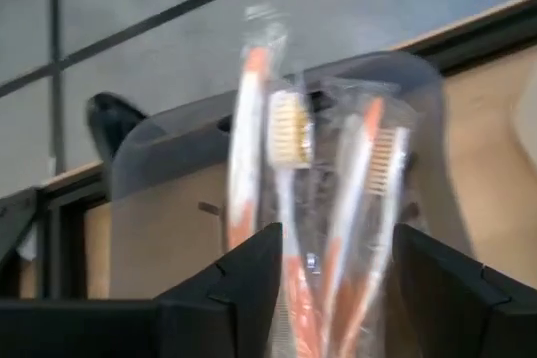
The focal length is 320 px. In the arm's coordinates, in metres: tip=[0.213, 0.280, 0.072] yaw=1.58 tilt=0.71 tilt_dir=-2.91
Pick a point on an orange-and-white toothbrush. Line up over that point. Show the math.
Orange-and-white toothbrush: pixel (289, 134)
Going straight down, the gripper lands at: (342, 246)
Error right in the picture ~ -0.017 m
Error up in the picture ~ 0.039 m
Picture right, in the arm's axes = (cos(yaw), sin(yaw)) = (cos(1.58), sin(1.58)) = (-0.009, 1.000)
Picture up, in the arm's axes = (-sin(yaw), cos(yaw)) = (-1.000, -0.009)
Move = error right * picture right + error up * picture up = -0.017 * (-0.009, 1.000) + 0.039 * (-1.000, -0.009) = (-0.039, -0.017) m
Goal = tip + move = (0.213, 0.280) + (-0.039, -0.017) = (0.174, 0.263) m
Length of the move = sqrt((-0.039)**2 + (-0.017)**2) = 0.043 m
Lined up before moving (within 0.02 m)? 0.043 >= 0.02, so no
